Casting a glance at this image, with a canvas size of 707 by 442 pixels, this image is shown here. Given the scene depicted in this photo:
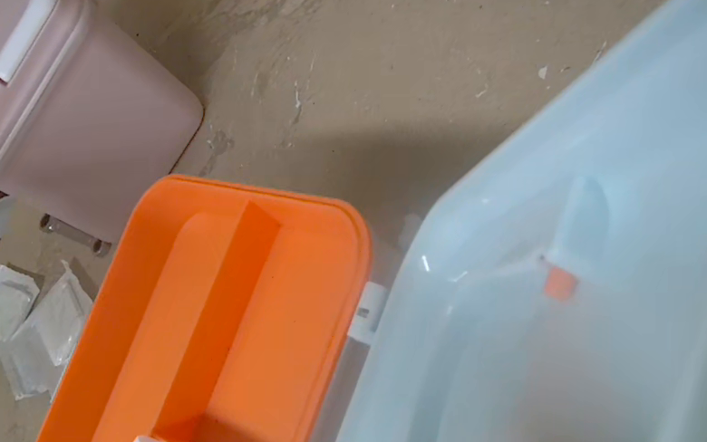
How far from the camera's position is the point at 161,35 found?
66.7cm

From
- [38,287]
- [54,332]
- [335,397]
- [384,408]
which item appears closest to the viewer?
[384,408]

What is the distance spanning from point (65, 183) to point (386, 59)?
27.1 centimetres

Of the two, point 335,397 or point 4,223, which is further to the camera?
point 4,223

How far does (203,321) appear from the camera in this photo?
280 mm

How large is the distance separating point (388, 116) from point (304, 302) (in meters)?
0.202

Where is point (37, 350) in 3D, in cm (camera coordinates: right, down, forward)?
(-30.1, 11.6, 55.4)

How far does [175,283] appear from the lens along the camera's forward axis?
31.0cm

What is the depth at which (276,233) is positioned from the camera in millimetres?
286

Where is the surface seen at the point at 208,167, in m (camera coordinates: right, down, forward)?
(-0.125, -0.040, 0.527)

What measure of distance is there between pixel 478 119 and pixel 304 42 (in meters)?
0.192

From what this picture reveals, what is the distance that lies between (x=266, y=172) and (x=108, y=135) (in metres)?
0.137

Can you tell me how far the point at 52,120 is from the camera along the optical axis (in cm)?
46.6

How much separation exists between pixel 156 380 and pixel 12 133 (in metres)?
0.264

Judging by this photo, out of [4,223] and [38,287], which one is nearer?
[38,287]

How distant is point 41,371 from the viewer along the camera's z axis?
53.7 centimetres

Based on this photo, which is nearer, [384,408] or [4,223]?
[384,408]

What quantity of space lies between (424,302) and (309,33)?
379 mm

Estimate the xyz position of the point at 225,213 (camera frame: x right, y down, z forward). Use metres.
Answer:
(-0.062, -0.002, 0.294)

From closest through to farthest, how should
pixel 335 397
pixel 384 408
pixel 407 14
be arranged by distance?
1. pixel 384 408
2. pixel 335 397
3. pixel 407 14

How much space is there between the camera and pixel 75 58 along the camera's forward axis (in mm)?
461

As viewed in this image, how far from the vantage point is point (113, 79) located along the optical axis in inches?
19.13

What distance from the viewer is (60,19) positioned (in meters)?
0.448
